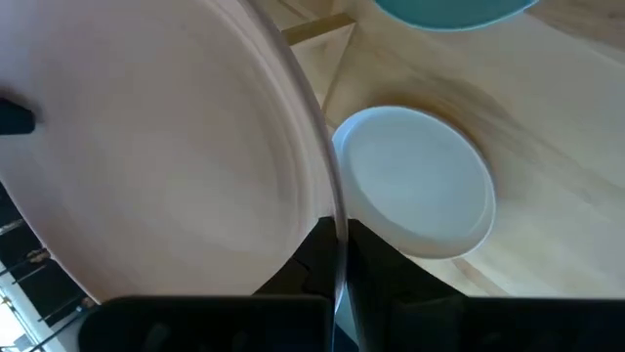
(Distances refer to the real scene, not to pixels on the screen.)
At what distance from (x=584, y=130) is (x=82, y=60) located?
1.013 ft

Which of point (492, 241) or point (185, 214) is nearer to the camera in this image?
point (185, 214)

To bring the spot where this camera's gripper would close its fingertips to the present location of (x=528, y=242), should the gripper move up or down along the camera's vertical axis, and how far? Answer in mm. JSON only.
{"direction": "down", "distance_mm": 41}

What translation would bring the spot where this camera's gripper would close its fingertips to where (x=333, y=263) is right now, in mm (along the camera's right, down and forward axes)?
(-6, 1, -36)

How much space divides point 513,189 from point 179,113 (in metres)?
0.28

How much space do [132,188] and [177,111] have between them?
6.3 cm

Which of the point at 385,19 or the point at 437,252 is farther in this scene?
the point at 437,252

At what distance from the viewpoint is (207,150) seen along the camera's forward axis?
137mm

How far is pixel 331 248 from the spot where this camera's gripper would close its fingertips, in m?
0.03

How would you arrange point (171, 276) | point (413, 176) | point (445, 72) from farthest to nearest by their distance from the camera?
point (413, 176)
point (445, 72)
point (171, 276)

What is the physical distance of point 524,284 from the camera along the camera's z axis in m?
0.32

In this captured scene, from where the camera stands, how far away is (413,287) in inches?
2.42

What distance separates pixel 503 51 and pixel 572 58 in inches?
1.67

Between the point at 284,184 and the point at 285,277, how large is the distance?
5.9cm

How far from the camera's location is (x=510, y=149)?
0.866 ft

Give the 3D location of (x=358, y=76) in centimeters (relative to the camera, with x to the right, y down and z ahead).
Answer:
(4.5, -10.4, 32.2)

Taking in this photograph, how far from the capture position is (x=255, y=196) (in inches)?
5.29

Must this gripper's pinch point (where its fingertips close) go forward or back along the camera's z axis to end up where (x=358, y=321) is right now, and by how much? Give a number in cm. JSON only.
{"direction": "back", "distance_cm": 2.7}

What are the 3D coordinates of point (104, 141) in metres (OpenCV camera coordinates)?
(-0.108, -0.019, 0.161)

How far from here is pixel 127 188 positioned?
0.17 m

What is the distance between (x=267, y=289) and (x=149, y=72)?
11.0cm

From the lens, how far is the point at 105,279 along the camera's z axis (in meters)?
0.18

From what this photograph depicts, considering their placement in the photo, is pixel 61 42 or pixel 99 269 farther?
pixel 99 269

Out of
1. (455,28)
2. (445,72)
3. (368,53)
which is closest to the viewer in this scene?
(455,28)

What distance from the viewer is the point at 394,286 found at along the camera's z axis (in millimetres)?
62

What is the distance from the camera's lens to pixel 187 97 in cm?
12.7

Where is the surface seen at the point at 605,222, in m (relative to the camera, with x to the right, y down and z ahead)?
(0.229, 0.034, 0.246)
